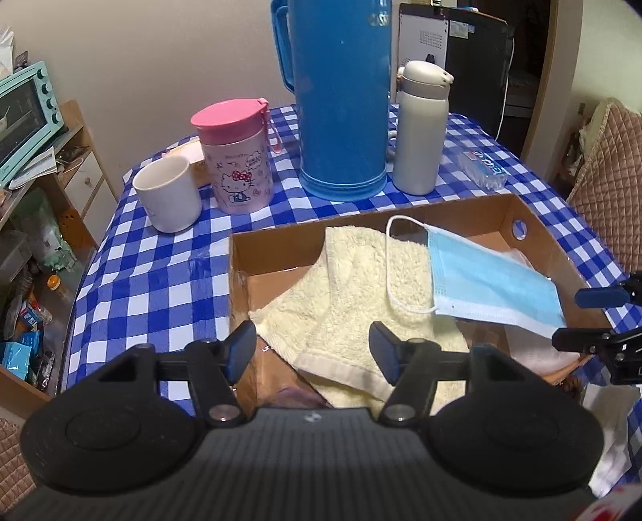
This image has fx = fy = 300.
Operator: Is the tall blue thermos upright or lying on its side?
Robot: The tall blue thermos is standing upright.
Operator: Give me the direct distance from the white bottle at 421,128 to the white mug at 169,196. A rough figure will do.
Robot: Around 328 mm.
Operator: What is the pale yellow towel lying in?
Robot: a cardboard box
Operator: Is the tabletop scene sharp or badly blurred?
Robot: fairly sharp
